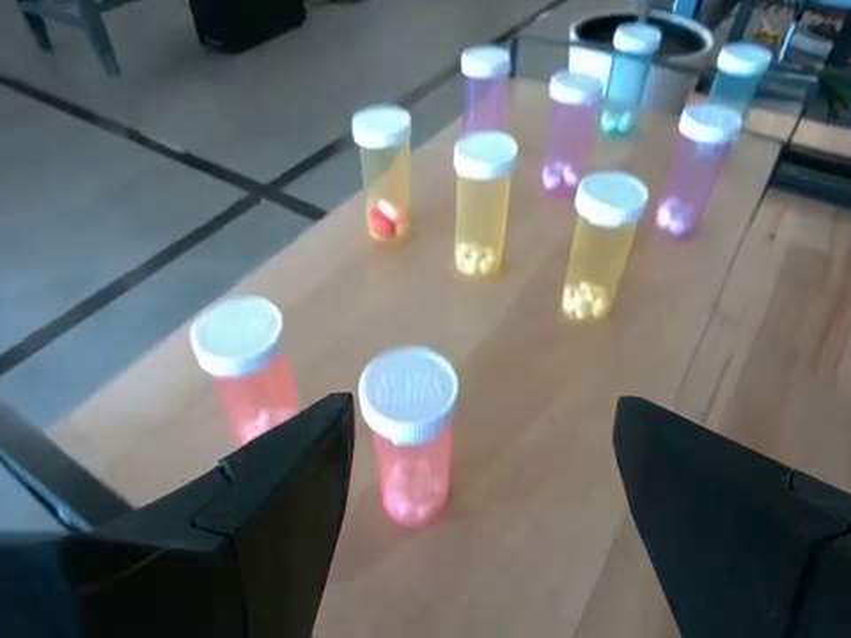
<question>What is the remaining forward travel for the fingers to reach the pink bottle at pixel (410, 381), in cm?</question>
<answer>4.2 centimetres</answer>
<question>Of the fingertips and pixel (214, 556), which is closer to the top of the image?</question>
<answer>The fingertips</answer>
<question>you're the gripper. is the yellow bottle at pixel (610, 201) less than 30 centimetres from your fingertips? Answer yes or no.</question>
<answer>Yes</answer>
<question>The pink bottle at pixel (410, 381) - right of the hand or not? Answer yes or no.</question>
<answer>No</answer>
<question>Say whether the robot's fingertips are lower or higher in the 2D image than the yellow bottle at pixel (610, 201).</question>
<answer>Lower</answer>
